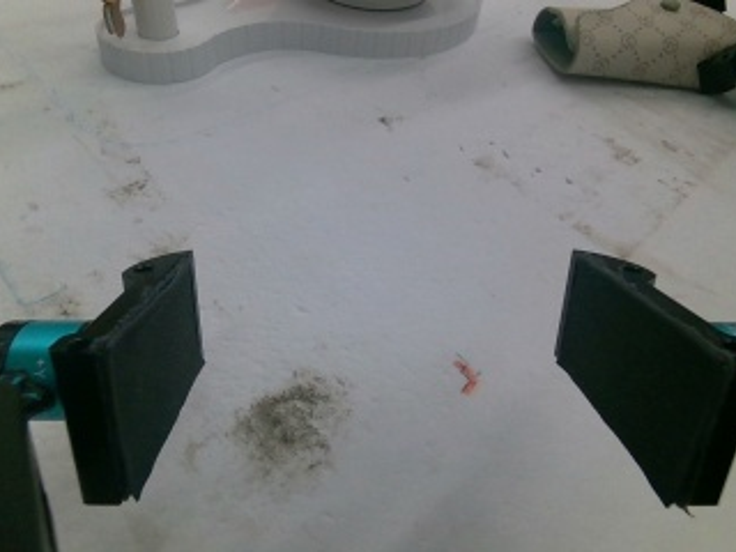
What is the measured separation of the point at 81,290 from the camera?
15.1 centimetres

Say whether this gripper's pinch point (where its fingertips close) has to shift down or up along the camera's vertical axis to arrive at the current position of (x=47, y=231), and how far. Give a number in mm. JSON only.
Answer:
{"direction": "up", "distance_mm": 23}

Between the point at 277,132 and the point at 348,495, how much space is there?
159 millimetres

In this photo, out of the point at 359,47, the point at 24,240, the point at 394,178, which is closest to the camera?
the point at 24,240

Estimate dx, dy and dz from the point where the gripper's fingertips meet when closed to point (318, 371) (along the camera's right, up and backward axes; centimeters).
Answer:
(-1.7, -2.0, -3.2)

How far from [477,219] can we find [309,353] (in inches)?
3.65

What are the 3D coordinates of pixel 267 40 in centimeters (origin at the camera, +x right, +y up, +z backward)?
(-5.5, 12.9, -27.0)

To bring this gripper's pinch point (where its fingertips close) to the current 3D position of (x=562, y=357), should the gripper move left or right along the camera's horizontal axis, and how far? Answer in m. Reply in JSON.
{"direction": "right", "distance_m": 0.040}

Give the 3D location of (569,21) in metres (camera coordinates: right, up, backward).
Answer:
(0.112, 0.142, -0.286)

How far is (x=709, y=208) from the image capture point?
231mm

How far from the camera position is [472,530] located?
0.12 meters

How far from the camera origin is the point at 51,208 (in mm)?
173

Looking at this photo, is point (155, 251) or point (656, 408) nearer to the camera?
point (656, 408)

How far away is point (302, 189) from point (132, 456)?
14.2 cm

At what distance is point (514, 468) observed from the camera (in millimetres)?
136

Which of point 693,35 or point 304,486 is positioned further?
point 693,35

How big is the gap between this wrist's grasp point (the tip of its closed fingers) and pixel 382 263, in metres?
0.07

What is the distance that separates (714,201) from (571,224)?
80 mm

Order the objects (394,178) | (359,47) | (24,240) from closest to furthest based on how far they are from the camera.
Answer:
(24,240)
(394,178)
(359,47)

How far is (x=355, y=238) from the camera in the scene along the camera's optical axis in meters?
0.18

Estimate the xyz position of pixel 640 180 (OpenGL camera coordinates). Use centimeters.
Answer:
(12.6, 4.4, -23.9)

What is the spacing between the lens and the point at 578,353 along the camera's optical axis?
0.10 metres

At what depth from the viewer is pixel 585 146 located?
0.25 metres

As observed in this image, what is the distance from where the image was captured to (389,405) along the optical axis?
142mm

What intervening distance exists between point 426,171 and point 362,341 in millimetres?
95

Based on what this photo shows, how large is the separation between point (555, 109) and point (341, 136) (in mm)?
124

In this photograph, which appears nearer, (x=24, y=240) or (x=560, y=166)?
(x=24, y=240)
